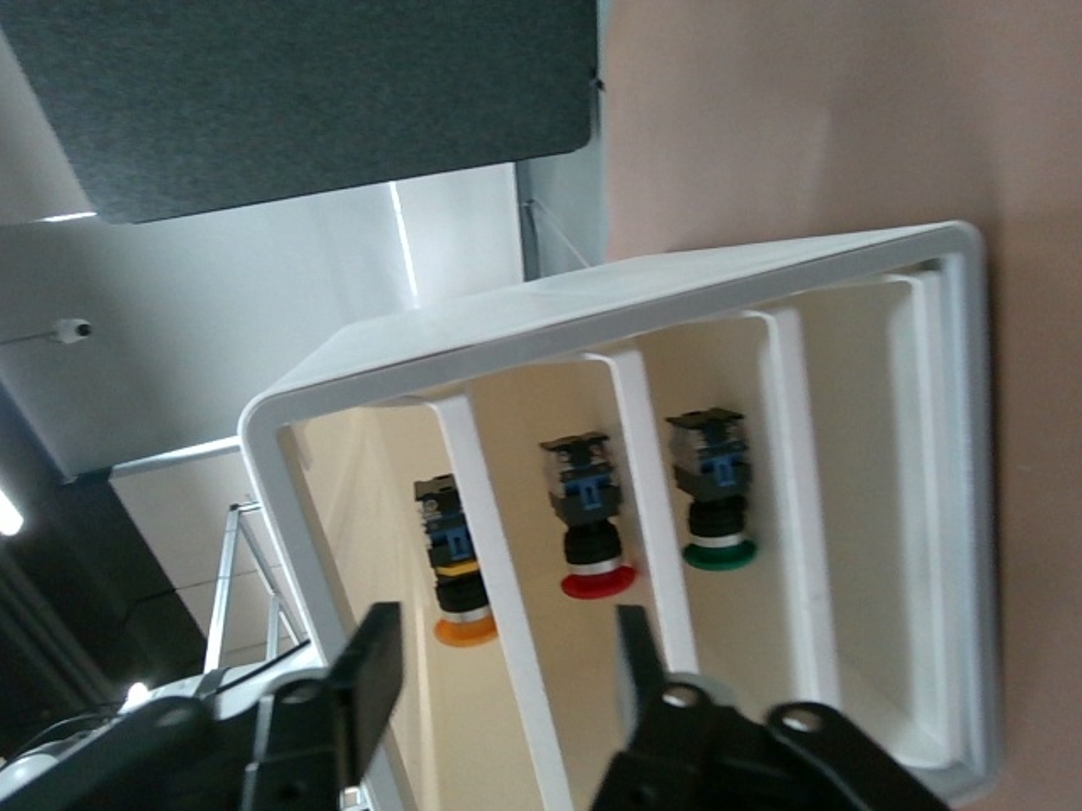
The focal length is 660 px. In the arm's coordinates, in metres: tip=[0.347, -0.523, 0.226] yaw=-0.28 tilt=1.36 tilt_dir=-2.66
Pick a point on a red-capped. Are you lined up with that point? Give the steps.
Red-capped: pixel (595, 580)
Spot straight below the gripper: right of the picture
Gap right in the picture ≈ -0.078 m
Gap up in the picture ≈ -0.131 m
Picture right, in the arm's axes = (cos(yaw), sin(yaw)) = (cos(-0.28), sin(-0.28)) = (0.961, -0.276)
Picture up, in the arm's axes = (-sin(yaw), cos(yaw)) = (0.276, 0.961)
Move = gap right × picture right + gap up × picture up = -0.078 × (0.961, -0.276) + (-0.131) × (0.276, 0.961) = (-0.111, -0.104) m
New position = tip + move = (0.347, -0.523) + (-0.111, -0.104) = (0.236, -0.627) m
Distance to move = √((-0.111)² + (-0.104)²) = 0.152 m
Lined up (within 0.02 m)? 0.152 ≥ 0.02, so no
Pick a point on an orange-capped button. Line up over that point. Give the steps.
Orange-capped button: pixel (460, 583)
Spot straight below the gripper: right of the picture
Gap right in the picture ≈ -0.087 m
Gap up in the picture ≈ -0.111 m
Picture right, in the arm's axes = (cos(yaw), sin(yaw)) = (cos(-0.28), sin(-0.28)) = (0.961, -0.276)
Picture up, in the arm's axes = (-sin(yaw), cos(yaw)) = (0.276, 0.961)
Move = gap right × picture right + gap up × picture up = -0.087 × (0.961, -0.276) + (-0.111) × (0.276, 0.961) = (-0.114, -0.083) m
New position = tip + move = (0.347, -0.523) + (-0.114, -0.083) = (0.233, -0.606) m
Distance to move = √((-0.114)² + (-0.083)²) = 0.141 m
Already lined up (within 0.02 m)? 0.141 ≥ 0.02, so no
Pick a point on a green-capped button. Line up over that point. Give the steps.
Green-capped button: pixel (721, 556)
Spot straight below the gripper: right of the picture
Gap right in the picture ≈ -0.071 m
Gap up in the picture ≈ -0.132 m
Picture right, in the arm's axes = (cos(yaw), sin(yaw)) = (cos(-0.28), sin(-0.28)) = (0.961, -0.276)
Picture up, in the arm's axes = (-sin(yaw), cos(yaw)) = (0.276, 0.961)
Move = gap right × picture right + gap up × picture up = -0.071 × (0.961, -0.276) + (-0.132) × (0.276, 0.961) = (-0.105, -0.107) m
New position = tip + move = (0.347, -0.523) + (-0.105, -0.107) = (0.242, -0.630) m
Distance to move = √((-0.105)² + (-0.107)²) = 0.150 m
Already lined up (within 0.02 m)? 0.150 ≥ 0.02, so no
